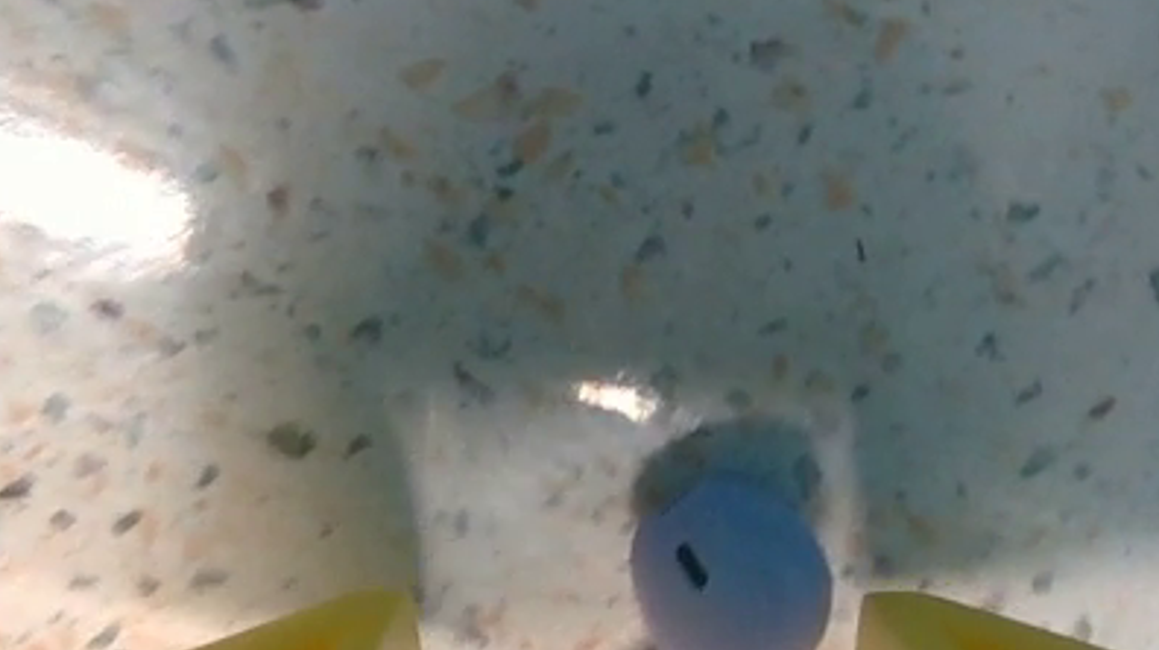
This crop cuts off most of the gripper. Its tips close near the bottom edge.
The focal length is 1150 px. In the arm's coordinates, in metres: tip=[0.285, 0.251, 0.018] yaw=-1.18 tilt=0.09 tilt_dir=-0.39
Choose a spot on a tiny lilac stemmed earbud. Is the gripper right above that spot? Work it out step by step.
Tiny lilac stemmed earbud: at (721, 587)
Spot straight below the gripper: (638, 648)
Gap right in the image ≈ 0.005 m
Gap up in the image ≈ 0.008 m
Image right, in the arm's axes = (cos(yaw), sin(yaw)) = (cos(-1.18), sin(-1.18)) = (0.381, -0.925)
Image up, in the arm's axes = (-sin(yaw), cos(yaw)) = (0.925, 0.381)
Move = gap right × image right + gap up × image up = 0.005 × (0.381, -0.925) + 0.008 × (0.925, 0.381) = (0.009, -0.002) m
Goal = tip + move = (0.285, 0.251) + (0.009, -0.002) = (0.294, 0.249) m
Distance to move = √(0.009² + (-0.002)²) = 0.009 m
Lined up (within 0.02 m)? 0.009 < 0.02, so yes
